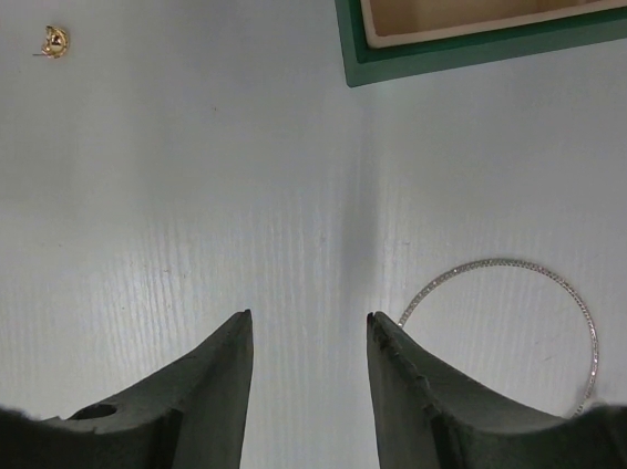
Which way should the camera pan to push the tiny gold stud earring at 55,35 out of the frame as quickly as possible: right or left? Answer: right
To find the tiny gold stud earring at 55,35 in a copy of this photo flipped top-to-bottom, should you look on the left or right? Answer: left
